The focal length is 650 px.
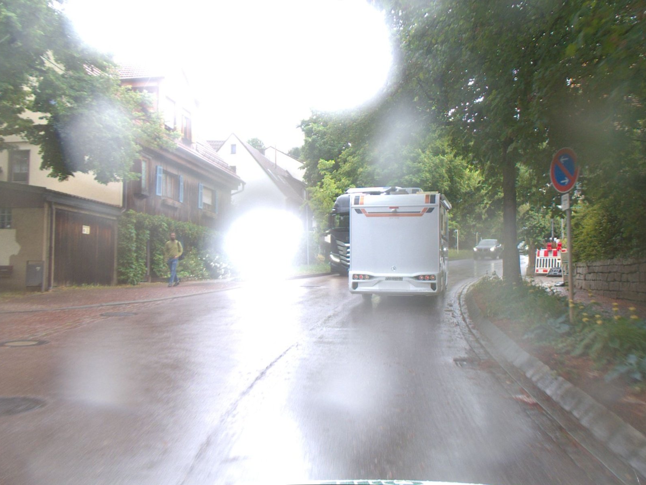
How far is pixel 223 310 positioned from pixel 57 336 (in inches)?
179

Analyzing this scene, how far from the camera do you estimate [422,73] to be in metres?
9.72

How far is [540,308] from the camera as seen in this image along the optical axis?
10205 mm

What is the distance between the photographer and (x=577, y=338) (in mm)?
8114

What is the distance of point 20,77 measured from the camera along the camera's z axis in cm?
1630

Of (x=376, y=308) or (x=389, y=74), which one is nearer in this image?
(x=389, y=74)

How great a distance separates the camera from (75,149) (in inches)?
721

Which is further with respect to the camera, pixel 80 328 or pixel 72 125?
pixel 72 125

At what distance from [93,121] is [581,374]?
521 inches

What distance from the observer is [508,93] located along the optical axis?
887 centimetres

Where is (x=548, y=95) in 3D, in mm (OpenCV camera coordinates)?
(2625, -1625, 7521)

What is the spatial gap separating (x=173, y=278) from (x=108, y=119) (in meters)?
7.64

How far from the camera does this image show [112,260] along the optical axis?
75.8 feet

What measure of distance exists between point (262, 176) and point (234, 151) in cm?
356

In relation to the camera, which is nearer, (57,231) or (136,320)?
(136,320)

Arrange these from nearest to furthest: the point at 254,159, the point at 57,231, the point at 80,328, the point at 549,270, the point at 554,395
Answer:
the point at 554,395
the point at 80,328
the point at 57,231
the point at 549,270
the point at 254,159

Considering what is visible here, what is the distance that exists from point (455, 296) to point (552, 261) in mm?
9887

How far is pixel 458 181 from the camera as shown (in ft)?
160

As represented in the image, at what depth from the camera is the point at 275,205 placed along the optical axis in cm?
4775

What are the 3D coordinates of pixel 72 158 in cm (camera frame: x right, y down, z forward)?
(-730, -234, 1916)

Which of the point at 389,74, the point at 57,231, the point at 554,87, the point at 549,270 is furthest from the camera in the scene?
the point at 549,270

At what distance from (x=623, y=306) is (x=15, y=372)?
7156 mm

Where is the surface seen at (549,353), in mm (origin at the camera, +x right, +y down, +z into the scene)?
(2787, 1293, 7971)
